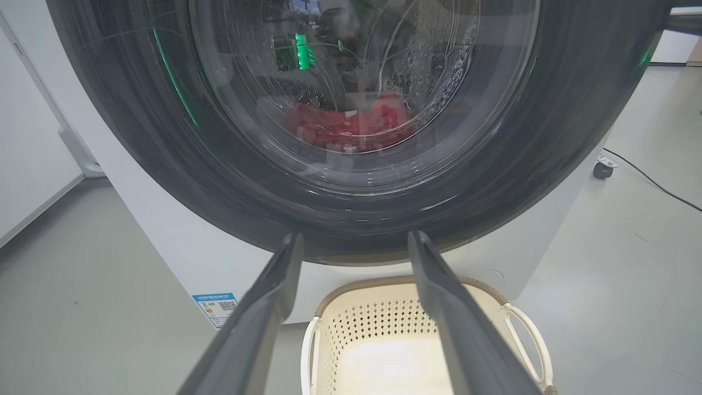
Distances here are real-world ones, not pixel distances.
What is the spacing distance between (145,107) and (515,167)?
1.104 ft

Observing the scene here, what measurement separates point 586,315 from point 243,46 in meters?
0.685

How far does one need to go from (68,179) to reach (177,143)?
3.132 feet

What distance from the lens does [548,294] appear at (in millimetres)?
514

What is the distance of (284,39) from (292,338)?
0.449m

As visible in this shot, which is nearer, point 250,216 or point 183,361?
point 250,216

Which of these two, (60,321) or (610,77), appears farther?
(60,321)

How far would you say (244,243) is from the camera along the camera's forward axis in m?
0.336

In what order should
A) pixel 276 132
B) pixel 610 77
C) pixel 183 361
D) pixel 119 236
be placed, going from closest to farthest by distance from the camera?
pixel 610 77
pixel 276 132
pixel 183 361
pixel 119 236

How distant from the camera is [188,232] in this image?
32.1cm

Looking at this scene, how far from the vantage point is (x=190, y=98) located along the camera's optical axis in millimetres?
237

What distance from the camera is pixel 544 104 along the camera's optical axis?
9.27 inches

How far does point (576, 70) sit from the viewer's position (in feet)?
0.703

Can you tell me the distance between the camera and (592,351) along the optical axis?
0.422 meters

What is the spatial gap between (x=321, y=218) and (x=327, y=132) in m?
0.119

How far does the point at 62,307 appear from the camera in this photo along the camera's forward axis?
519 mm

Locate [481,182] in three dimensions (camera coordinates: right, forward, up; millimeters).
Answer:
(136, 276, 9)

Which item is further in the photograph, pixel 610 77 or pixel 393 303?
pixel 393 303

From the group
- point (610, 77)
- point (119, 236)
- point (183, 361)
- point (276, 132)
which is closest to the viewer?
point (610, 77)

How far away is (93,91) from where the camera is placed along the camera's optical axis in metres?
0.177

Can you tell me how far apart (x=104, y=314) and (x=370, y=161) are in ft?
1.960

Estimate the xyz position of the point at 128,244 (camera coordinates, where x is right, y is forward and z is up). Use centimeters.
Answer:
(-55.0, 66.2, -13.5)

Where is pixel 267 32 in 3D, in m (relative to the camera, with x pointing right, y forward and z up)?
(-0.080, 0.268, 0.159)
